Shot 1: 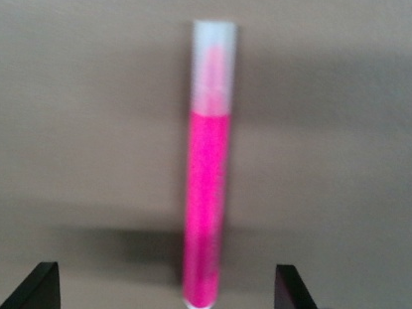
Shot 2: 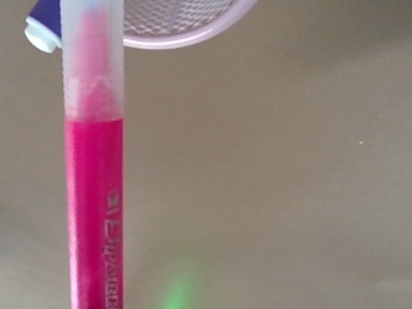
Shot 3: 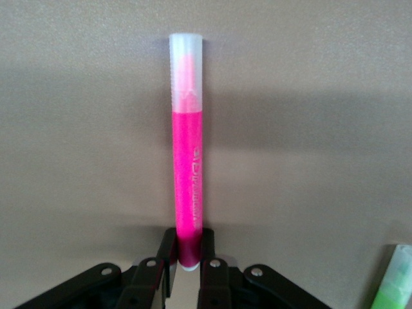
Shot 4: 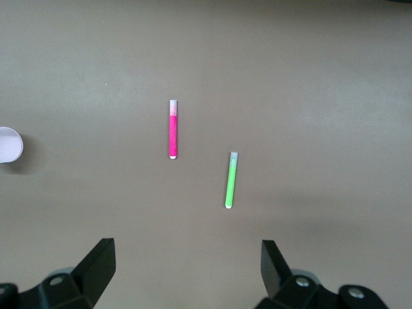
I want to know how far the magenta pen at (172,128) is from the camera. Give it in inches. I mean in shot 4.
22.2 inches
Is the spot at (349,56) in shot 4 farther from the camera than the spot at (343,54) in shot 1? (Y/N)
Y
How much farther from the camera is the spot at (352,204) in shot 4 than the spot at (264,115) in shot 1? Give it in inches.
17.0 inches
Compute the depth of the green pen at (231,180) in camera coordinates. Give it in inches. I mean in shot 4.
22.8 inches
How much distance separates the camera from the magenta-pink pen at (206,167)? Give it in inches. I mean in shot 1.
6.3 inches
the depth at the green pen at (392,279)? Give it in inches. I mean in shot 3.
6.2 inches
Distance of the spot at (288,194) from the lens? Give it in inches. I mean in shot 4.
23.3 inches
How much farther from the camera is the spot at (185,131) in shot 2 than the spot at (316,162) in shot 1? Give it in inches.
7.5 inches
